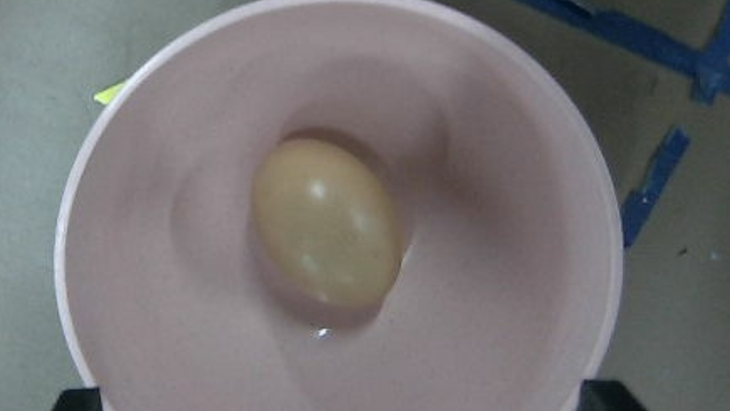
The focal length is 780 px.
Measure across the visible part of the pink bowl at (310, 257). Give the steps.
Physical size ~ 14.4 cm
Opposite edges: (56, 257), (620, 257)
Apparent size = 620 - 56 = 564 px
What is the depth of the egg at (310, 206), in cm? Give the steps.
Physical size ~ 5.4 cm
Opposite edges: (264, 160), (390, 286)
Apparent size = sqrt((390 - 264)**2 + (286 - 160)**2) = 178 px
Distance from the camera = focal length * physical size / apparent size = 780 * 5.4 / 178 = 23.7 cm
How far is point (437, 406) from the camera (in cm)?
23.9
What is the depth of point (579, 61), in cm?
25.0
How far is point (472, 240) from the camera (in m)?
0.24
